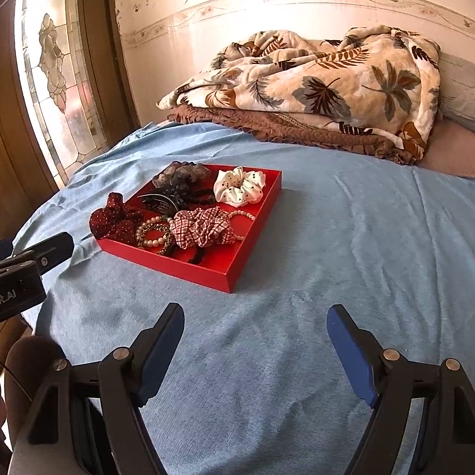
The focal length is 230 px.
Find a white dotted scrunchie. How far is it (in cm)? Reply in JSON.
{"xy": [236, 188], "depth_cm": 38.7}
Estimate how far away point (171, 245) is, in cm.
30.1
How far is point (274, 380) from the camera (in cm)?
18.2
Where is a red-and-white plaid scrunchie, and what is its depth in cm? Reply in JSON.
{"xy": [201, 227], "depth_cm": 29.1}
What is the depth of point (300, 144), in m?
0.570
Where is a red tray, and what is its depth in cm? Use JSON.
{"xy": [216, 260], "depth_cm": 29.2}
